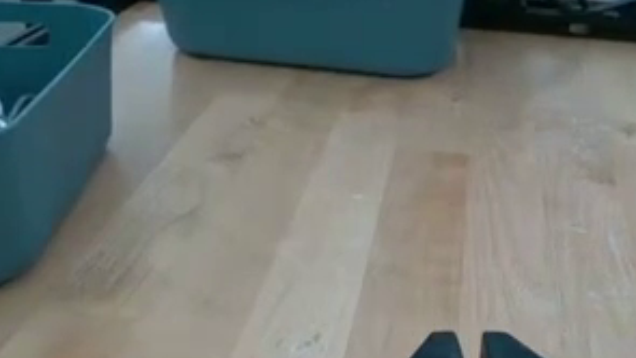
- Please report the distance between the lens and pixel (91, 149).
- About 41.5 cm
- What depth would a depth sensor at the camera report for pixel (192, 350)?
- About 29.2 cm
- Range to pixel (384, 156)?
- About 43.5 cm
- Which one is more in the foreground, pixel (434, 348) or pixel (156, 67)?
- Pixel (434, 348)
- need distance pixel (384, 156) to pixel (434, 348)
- About 34.1 cm
